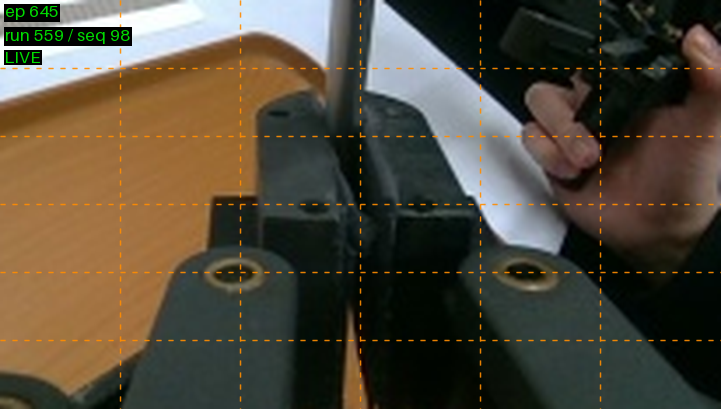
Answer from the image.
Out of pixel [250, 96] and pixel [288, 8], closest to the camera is pixel [250, 96].
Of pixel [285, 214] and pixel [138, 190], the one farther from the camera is pixel [138, 190].
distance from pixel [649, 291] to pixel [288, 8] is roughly 27.7 centimeters
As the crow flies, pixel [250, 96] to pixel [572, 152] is 20.2 centimeters.
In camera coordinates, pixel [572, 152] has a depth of 45.6 centimeters.
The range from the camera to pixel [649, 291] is 48.6 centimeters.
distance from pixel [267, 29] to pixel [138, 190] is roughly 19.6 centimeters
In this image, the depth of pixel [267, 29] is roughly 42.7 centimeters.
